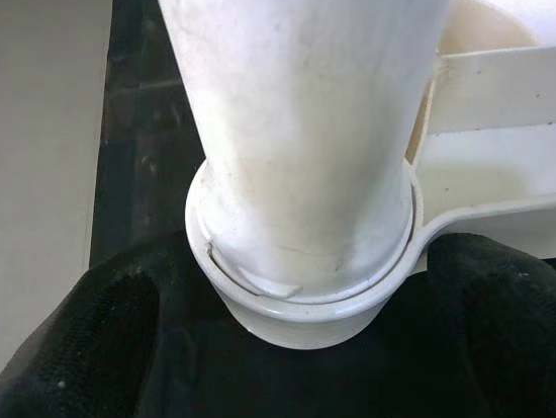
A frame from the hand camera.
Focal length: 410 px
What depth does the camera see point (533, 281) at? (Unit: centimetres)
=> Around 7.2 cm.
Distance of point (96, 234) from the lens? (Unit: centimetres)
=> Around 15.9 cm.
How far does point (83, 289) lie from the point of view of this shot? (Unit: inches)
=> Around 2.9 in.
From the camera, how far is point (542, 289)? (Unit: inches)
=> Around 2.8 in.
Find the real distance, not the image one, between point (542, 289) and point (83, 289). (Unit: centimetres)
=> Around 8.0 cm.
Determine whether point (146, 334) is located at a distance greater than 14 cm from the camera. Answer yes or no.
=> No.
